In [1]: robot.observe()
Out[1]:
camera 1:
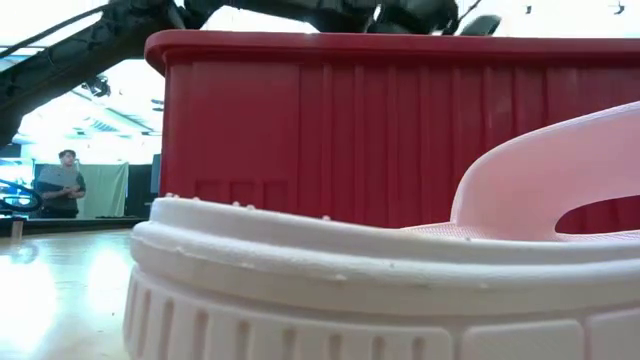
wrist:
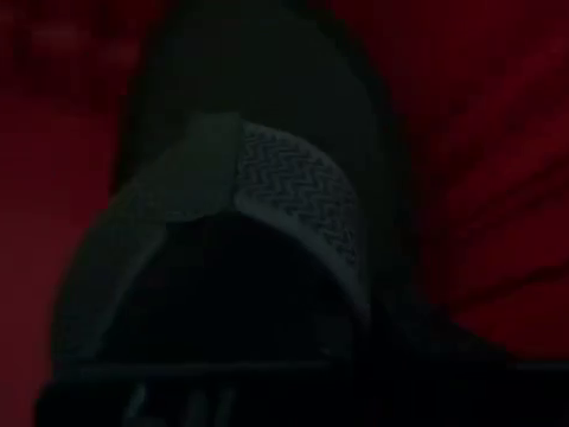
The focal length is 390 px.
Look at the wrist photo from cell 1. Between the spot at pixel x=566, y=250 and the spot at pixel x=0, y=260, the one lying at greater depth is the spot at pixel x=0, y=260.
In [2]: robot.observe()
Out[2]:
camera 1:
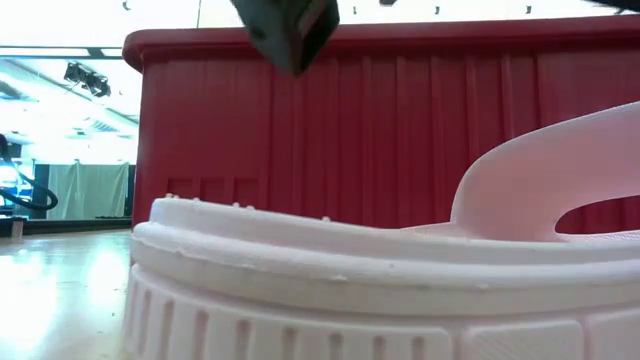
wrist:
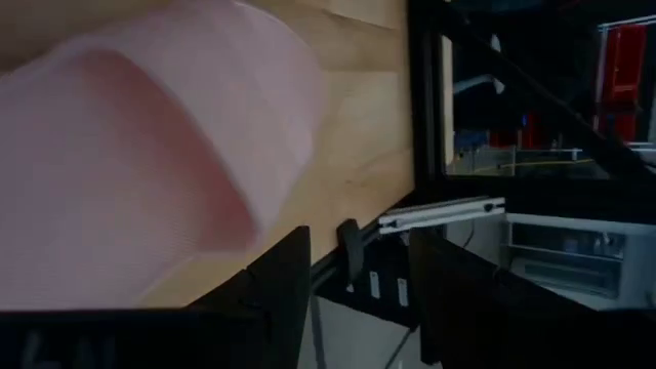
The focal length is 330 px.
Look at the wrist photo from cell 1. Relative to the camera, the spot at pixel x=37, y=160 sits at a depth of 17.8 cm.
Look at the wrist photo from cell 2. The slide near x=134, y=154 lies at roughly 11.5 cm from the camera.
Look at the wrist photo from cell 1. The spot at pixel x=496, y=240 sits 14.1 cm from the camera.
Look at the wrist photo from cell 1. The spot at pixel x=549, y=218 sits 12.1 cm from the camera.
